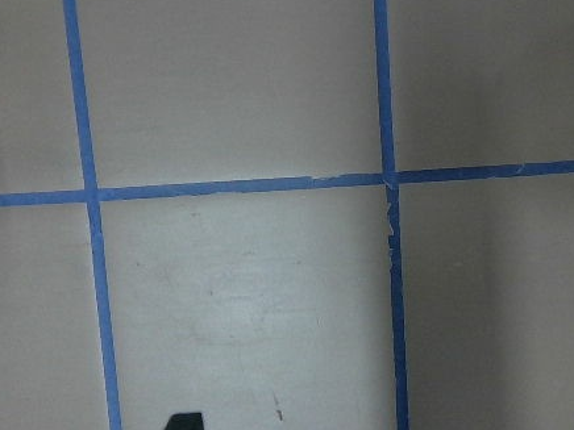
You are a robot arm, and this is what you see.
Operator: What depth does the camera see pixel (457, 280) at? Give it in centimetres.
Robot: 49.0 centimetres
Operator: At what distance from the camera does pixel (238, 392) appear? Give it in centimetres.
Robot: 51.9 centimetres
Operator: how about pixel (357, 215), is it farther than 100 centimetres from the camera
True or false?
Robot: false
Operator: What depth does the camera see pixel (327, 270) at? Give it in centimetres.
Robot: 49.8 centimetres
Operator: What is the depth value of pixel (435, 335)? Give it in centimetres.
Robot: 49.9 centimetres
Operator: I want to know how far pixel (165, 125) is from the camera. Give it in centimetres.
Robot: 49.2 centimetres
Operator: what is distance of pixel (531, 426) to the camera
Give it in centimetres.
Robot: 50.4 centimetres
Operator: In three-dimensional space, how far apart are pixel (327, 270) and pixel (357, 215)? Give it in centimetres.
Robot: 5.2 centimetres
